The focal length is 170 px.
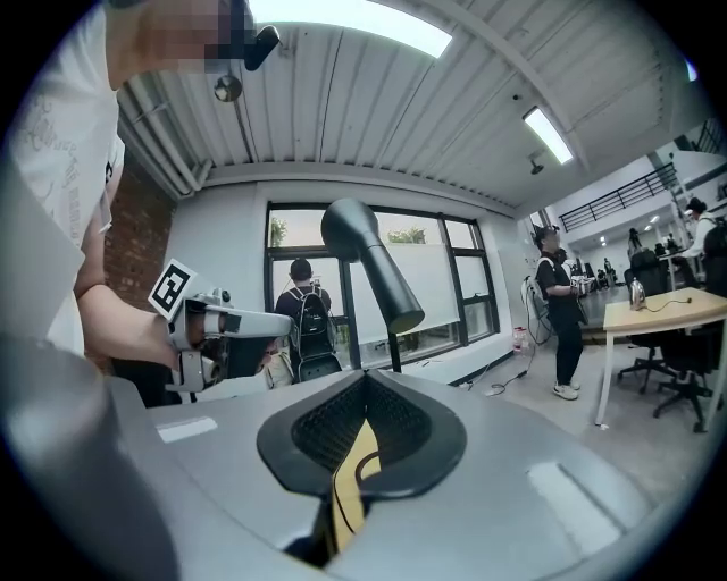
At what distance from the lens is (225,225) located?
5.008 ft

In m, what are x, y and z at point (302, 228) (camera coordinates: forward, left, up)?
(2.055, 0.795, 0.777)

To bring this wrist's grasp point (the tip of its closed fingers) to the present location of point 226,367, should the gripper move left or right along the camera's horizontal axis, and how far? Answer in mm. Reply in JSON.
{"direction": "left", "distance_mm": 158}

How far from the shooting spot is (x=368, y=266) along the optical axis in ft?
0.780

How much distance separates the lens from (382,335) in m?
2.078

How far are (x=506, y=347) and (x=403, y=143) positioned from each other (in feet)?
10.605

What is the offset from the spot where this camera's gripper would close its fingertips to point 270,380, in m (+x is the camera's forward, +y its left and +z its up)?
(1.296, 0.885, -0.806)

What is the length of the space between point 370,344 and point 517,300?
95.88 inches

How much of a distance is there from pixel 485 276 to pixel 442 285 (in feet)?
3.522

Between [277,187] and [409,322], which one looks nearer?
[409,322]

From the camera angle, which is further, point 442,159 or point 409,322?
point 442,159

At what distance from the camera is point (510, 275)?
2.355 meters

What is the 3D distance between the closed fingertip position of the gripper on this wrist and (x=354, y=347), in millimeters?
1902

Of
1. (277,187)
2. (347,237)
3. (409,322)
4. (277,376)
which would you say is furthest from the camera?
(277,187)

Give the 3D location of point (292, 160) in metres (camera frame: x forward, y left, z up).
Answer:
(1.702, 0.877, 1.557)

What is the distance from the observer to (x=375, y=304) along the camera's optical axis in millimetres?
2115

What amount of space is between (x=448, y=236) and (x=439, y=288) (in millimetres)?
887

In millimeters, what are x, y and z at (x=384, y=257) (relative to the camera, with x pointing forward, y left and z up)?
(236, -26, 46)

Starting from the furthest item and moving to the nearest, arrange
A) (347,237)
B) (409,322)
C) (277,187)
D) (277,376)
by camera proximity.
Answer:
(277,187) > (277,376) > (347,237) > (409,322)

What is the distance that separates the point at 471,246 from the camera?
291.4 centimetres

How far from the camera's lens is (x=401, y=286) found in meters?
0.200

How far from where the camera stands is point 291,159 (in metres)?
1.685

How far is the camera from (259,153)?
146.9cm

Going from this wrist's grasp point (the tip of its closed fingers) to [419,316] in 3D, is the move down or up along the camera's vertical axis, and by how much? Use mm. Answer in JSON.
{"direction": "up", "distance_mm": 24}

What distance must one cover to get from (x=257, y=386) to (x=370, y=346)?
1316 mm

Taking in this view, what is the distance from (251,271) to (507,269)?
361.2 cm

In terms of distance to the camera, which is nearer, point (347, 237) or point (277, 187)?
point (347, 237)
